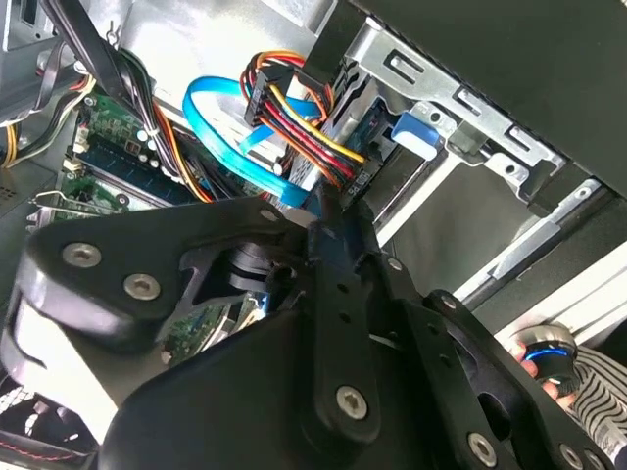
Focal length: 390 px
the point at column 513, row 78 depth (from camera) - 11 cm
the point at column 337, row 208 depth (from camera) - 14 cm
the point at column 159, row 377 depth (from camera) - 6 cm
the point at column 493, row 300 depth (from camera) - 16 cm
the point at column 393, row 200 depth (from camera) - 16 cm
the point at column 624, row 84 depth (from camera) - 11 cm
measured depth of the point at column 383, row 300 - 11 cm
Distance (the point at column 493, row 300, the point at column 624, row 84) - 9 cm
